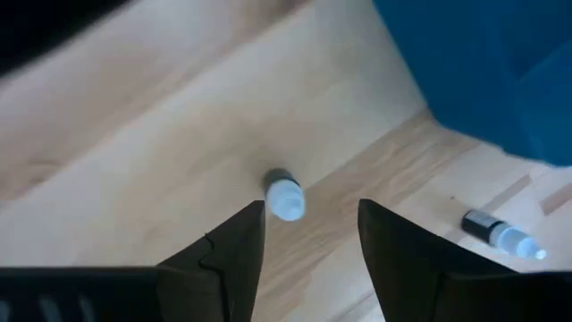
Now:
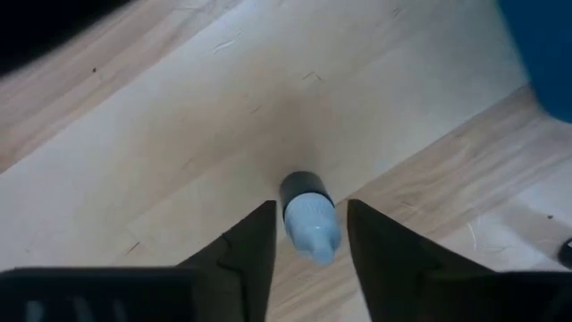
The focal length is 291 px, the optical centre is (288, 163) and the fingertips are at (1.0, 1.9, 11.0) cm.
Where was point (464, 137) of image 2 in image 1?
[388, 142]
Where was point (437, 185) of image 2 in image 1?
[373, 177]
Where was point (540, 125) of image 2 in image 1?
[438, 133]
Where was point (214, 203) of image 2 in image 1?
[213, 194]
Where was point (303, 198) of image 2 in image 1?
[280, 181]
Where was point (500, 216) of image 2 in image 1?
[419, 198]
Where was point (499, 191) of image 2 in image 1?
[416, 180]
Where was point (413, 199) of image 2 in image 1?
[357, 187]
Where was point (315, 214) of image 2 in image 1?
[287, 191]
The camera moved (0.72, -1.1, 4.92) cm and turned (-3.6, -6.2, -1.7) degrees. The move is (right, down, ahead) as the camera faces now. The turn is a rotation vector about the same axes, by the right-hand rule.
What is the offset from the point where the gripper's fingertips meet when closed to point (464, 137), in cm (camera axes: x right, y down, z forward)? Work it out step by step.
Same point in image 1: (388, 142)
Lens distortion: small
With the camera's turn undone = (388, 142) rotated by (3.6, 6.2, 1.7) degrees = (426, 126)
Shift in x = 426 - 464 = -38 px
Pixels from centre = 426 - 288 = 138 px
Depth = (focal length × move right - pixels from centre × move ahead) / shift = (291 × 0.72 - 138 × 4.92) / (-38) = (209.52 - 678.96) / (-38) = -469.44 / (-38) = 12.4 cm
Right of the camera = (x - centre x) × depth / focal length = (464 - 288) × 12.4 / 291 = 7.5 cm
Down from the camera = (y - centre y) × depth / focal length = (137 - 163) × 12.4 / 291 = -1.1 cm
From the fingertips = (right, down, depth) - fingertips = (7.5, -1.1, 12.4) - (1.0, 1.9, 11.0) = (6.5, -3.0, 1.4) cm
Would the fingertips close on that exact spot? no
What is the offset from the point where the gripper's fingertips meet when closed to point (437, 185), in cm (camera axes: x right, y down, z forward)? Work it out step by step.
Same point in image 1: (373, 177)
Lens distortion: small
With the camera's turn undone = (373, 177) rotated by (3.6, 6.2, 1.7) degrees = (408, 162)
Shift in x = 408 - 437 = -29 px
Pixels from centre = 408 - 288 = 120 px
Depth = (focal length × move right - pixels from centre × move ahead) / shift = (291 × 0.72 - 120 × 4.92) / (-29) = (209.52 - 590.4) / (-29) = -380.88 / (-29) = 13.1 cm
Right of the camera = (x - centre x) × depth / focal length = (437 - 288) × 13.1 / 291 = 6.7 cm
Down from the camera = (y - centre y) × depth / focal length = (185 - 163) × 13.1 / 291 = 1.0 cm
From the fingertips = (right, down, depth) - fingertips = (6.7, 1.0, 13.1) - (1.0, 1.9, 11.0) = (5.7, -0.9, 2.1) cm
Would the fingertips close on that exact spot? no
